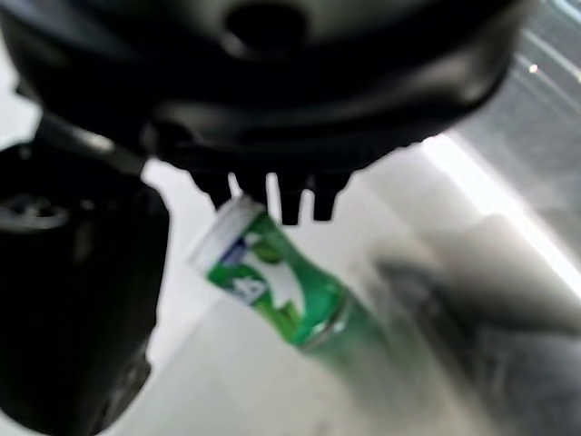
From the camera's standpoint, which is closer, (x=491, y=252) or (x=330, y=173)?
(x=330, y=173)

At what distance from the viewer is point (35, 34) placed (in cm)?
4.4

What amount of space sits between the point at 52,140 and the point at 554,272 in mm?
199

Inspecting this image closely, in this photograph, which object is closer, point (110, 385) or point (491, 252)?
point (110, 385)

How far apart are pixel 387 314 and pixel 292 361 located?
6.4 centimetres

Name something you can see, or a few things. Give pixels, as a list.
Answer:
- bottle [273, 282]

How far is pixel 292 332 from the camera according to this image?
0.11 metres

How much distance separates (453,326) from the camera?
14.0 centimetres

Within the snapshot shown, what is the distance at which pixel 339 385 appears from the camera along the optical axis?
150 millimetres

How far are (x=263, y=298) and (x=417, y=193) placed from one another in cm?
13.0

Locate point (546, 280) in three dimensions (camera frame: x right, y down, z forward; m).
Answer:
(0.125, 0.026, 0.132)

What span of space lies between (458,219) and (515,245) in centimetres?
3.0

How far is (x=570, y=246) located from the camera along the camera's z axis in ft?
0.44

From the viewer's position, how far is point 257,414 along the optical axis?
16.6 centimetres

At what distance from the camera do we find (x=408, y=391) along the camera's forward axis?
13.6 cm

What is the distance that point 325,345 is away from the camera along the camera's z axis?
6.17 inches

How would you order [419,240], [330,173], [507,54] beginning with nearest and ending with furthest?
[507,54] → [330,173] → [419,240]

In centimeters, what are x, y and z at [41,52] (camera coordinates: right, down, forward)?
(-4.2, -2.9, 4.5)
